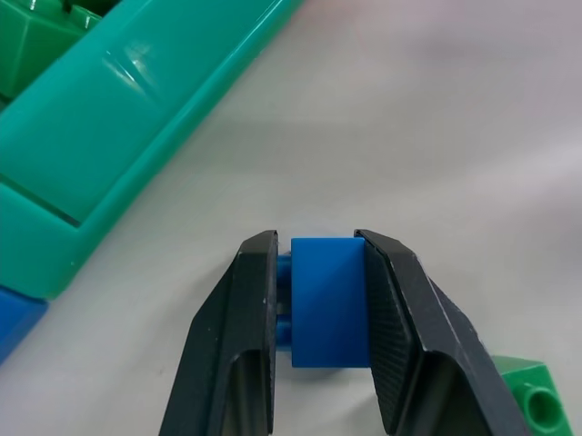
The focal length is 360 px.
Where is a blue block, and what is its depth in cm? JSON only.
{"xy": [328, 268], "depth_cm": 8.6}
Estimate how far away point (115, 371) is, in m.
0.100
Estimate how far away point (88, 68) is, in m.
0.076
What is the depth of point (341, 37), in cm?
13.4
